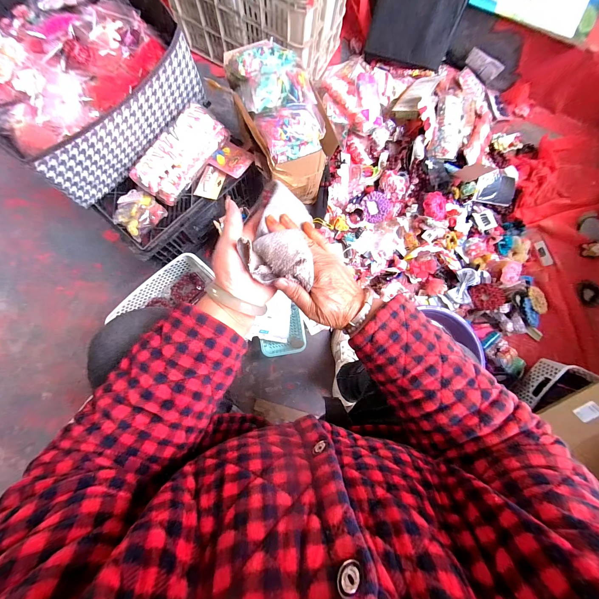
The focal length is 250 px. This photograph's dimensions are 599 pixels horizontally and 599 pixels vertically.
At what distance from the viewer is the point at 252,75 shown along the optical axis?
546 mm

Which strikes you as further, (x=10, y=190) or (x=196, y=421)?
(x=10, y=190)

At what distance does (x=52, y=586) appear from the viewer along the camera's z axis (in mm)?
138

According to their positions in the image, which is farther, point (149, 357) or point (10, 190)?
point (10, 190)

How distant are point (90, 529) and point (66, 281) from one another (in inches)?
33.65

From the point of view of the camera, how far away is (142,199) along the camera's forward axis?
575 mm

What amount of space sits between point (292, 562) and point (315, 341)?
64.8cm

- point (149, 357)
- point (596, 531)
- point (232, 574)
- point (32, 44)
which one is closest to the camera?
point (232, 574)

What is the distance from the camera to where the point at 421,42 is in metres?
0.876

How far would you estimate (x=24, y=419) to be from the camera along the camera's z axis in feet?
2.418

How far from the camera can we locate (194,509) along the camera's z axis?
179mm

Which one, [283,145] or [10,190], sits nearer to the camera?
[283,145]

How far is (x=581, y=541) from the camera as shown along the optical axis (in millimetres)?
166

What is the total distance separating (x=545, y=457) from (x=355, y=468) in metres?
0.169

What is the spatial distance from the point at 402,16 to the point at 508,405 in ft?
4.004

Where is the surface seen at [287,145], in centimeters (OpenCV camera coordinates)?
(-2.7, -35.7, 58.8)

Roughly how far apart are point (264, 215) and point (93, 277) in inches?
30.62

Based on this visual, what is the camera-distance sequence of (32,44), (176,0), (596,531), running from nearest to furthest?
1. (596,531)
2. (32,44)
3. (176,0)

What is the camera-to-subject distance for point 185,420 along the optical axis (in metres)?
0.253

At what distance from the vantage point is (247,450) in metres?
0.231

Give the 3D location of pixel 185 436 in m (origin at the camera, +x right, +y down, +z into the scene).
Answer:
(-0.117, 0.140, 0.259)

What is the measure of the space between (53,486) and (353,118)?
3.393 feet

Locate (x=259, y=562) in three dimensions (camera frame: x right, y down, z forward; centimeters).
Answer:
(-2.2, 14.8, 14.3)
